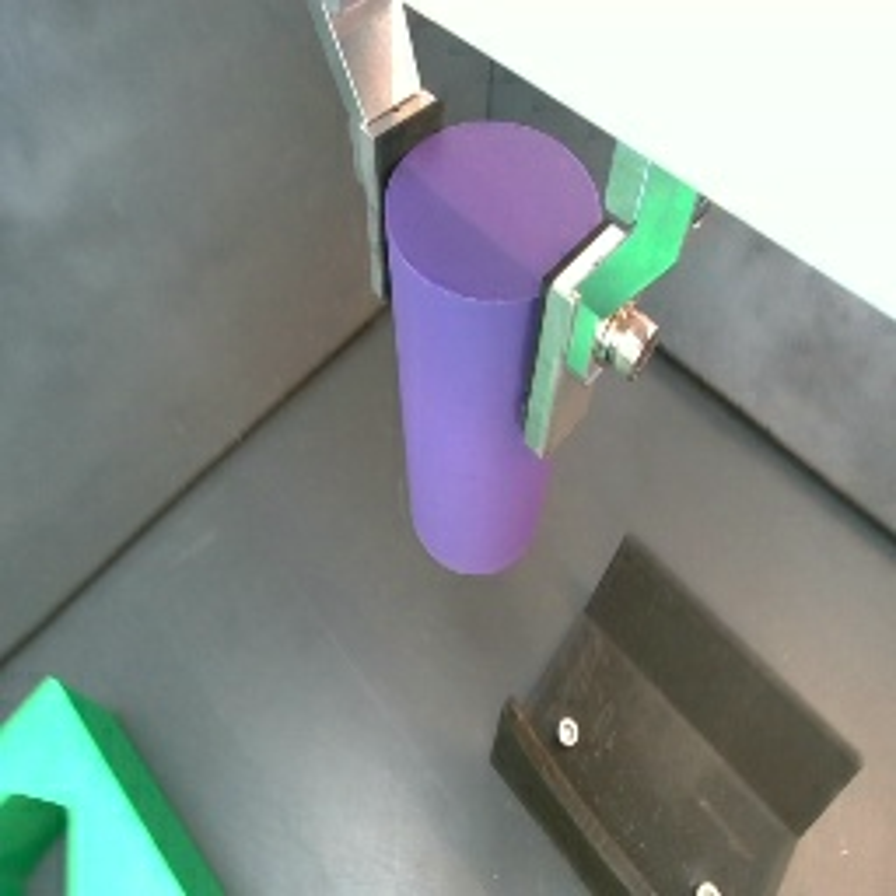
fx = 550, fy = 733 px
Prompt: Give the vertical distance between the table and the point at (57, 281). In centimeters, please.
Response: 8.8 centimeters

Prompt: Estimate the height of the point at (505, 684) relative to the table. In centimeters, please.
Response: 0.0 centimeters

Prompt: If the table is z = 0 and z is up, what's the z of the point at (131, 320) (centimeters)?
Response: 6.5 centimeters

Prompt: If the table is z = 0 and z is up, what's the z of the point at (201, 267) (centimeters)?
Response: 6.5 centimeters

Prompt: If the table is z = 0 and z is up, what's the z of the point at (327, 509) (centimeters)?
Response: 0.0 centimeters

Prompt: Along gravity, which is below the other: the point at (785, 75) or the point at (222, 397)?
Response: the point at (222, 397)

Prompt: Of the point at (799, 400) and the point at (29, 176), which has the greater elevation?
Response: the point at (29, 176)

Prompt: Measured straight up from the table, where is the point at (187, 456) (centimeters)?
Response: 1.5 centimeters

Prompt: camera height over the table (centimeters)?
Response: 28.8 centimeters

